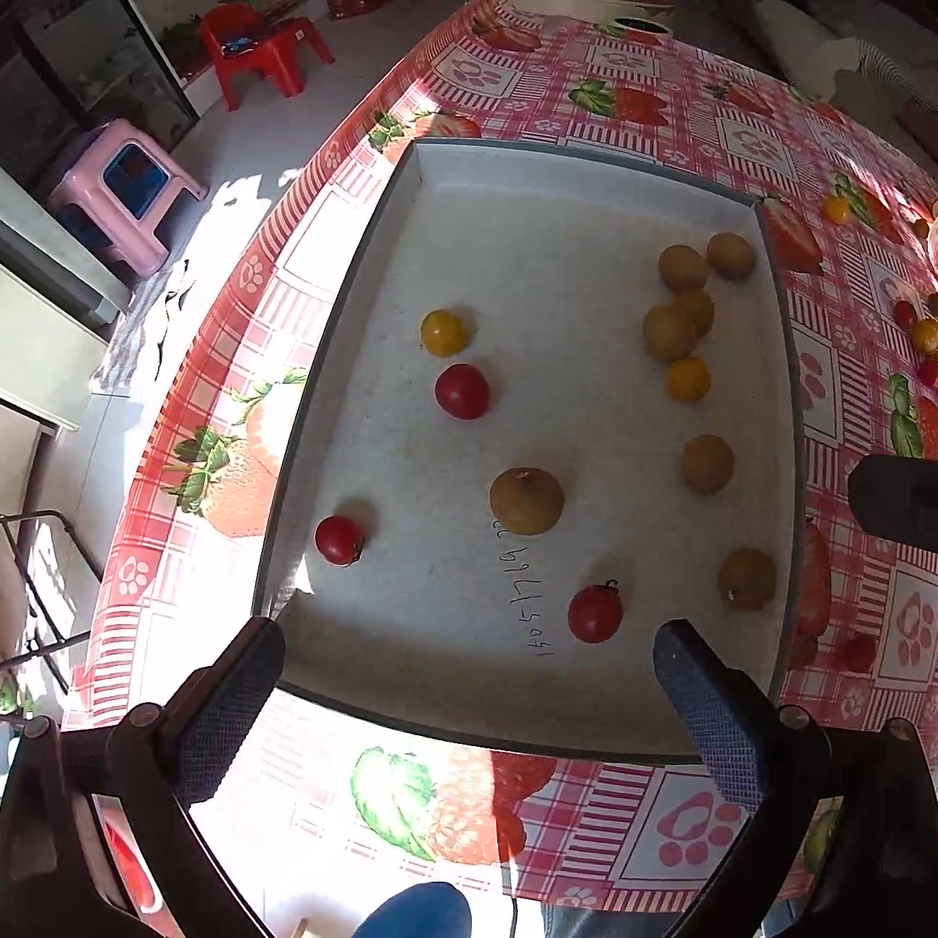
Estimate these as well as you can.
Q1. Looking at this photo, what's the depth of the small red tomato at (597, 607)? Roughly is fine.
A1. 6 inches

Q2. From the camera, how far is the red cherry tomato at (340, 539)? Roughly is fine.
A2. 7 inches

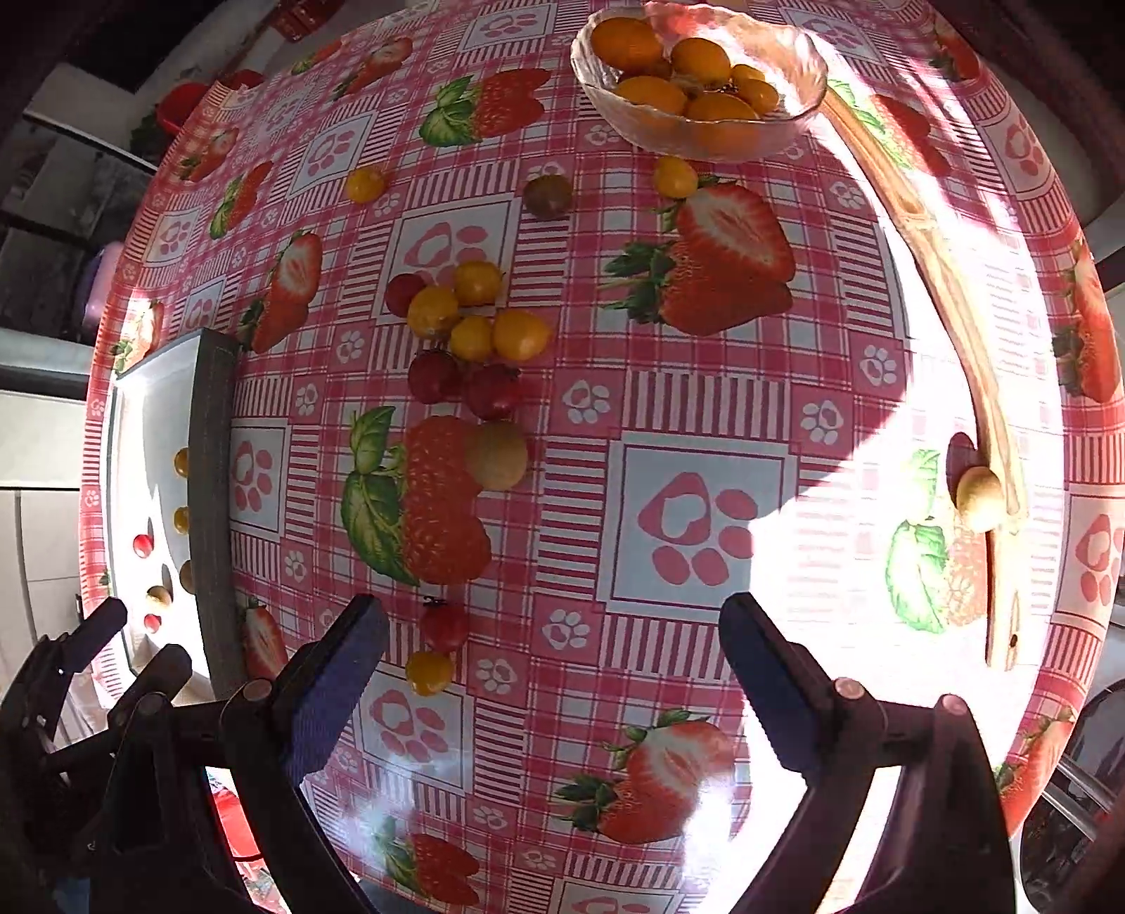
Q3. Looking at this photo, what's the depth of the dull yellow-green fruit at (498, 446)? Roughly is fine.
A3. 6 inches

